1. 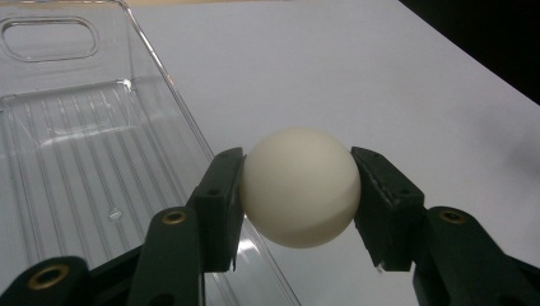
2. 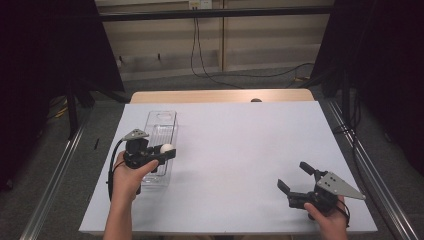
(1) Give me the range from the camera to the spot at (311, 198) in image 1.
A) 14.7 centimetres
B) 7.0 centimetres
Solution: B
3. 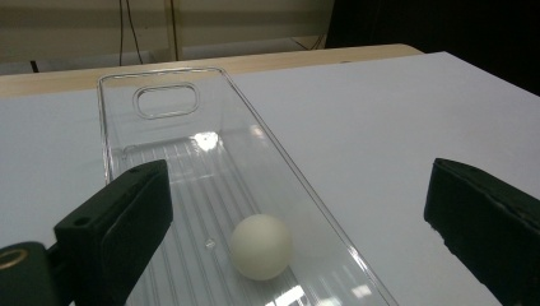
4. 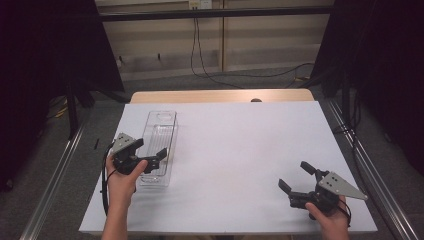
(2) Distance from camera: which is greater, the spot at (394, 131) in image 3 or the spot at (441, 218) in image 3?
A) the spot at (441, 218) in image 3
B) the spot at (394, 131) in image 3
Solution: B
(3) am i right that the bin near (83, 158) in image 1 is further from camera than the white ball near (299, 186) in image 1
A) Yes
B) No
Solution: A
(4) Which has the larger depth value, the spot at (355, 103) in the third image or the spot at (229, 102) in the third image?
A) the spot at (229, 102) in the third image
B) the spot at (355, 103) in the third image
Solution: B
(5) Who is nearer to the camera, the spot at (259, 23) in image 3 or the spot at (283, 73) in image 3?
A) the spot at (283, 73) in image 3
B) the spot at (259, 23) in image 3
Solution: A
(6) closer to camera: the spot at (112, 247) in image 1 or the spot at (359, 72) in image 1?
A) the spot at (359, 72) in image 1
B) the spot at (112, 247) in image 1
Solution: B
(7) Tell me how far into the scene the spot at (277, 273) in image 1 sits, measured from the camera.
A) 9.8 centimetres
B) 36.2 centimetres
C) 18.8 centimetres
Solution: C
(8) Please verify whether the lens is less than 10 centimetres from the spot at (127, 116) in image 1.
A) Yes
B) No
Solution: B
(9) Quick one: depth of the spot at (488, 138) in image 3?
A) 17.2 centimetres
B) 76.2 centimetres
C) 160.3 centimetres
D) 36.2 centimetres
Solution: D
